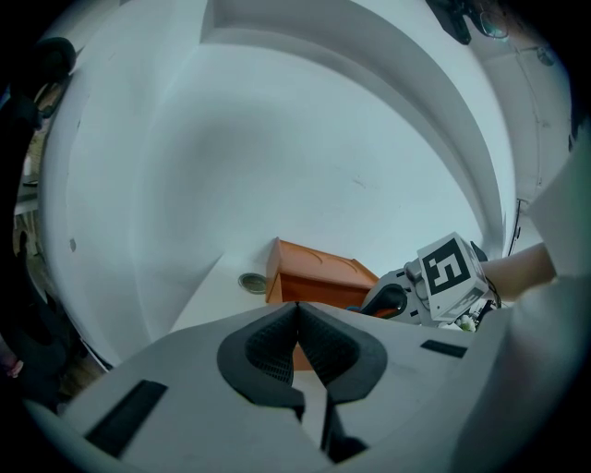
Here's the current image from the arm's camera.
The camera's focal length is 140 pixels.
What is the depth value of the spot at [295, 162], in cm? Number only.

31.8

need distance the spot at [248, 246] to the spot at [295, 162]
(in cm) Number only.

24.4

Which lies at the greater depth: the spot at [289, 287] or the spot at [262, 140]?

spot at [262, 140]

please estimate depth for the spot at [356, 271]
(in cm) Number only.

34.9

